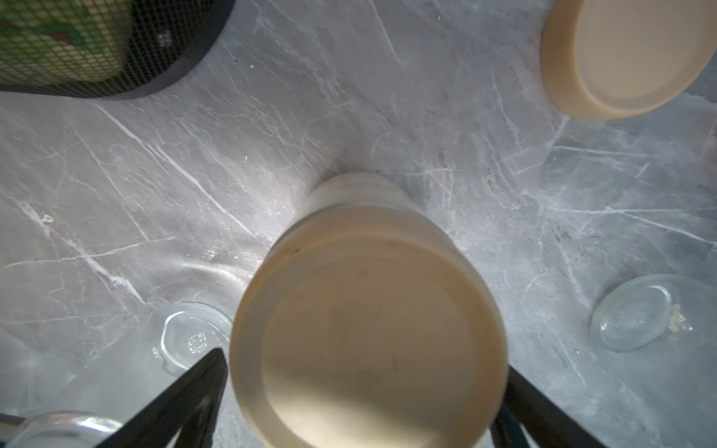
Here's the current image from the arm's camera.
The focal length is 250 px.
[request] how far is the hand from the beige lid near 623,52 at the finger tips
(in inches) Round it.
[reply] 8 in
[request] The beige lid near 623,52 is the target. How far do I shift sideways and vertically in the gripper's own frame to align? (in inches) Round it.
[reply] right: 6 in / up: 4 in
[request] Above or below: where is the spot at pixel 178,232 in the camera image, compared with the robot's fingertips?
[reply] above
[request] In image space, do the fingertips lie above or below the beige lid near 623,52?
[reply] below
